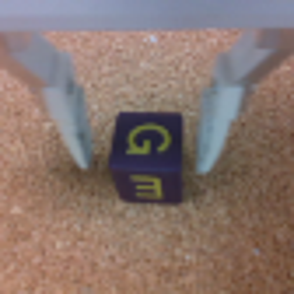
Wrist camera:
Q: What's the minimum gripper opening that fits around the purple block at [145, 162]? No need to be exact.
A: Around 3 cm.
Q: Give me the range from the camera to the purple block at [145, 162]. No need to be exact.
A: Around 17 cm.
